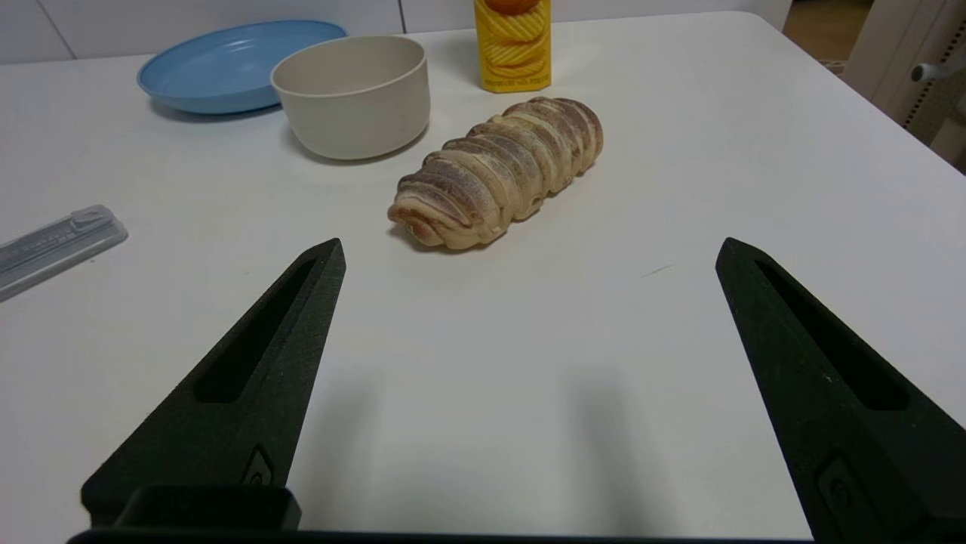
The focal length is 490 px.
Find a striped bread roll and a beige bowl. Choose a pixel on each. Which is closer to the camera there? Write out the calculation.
Striped bread roll: pixel (497, 172), depth ≈ 26.9 cm
Beige bowl: pixel (353, 95), depth ≈ 31.5 cm
Comparison: 26.9 < 31.5
Closer to the camera: striped bread roll
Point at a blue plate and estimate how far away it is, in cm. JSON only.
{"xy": [233, 63], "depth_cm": 52.8}
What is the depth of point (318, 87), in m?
0.398
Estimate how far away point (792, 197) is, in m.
0.298
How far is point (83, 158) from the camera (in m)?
0.408
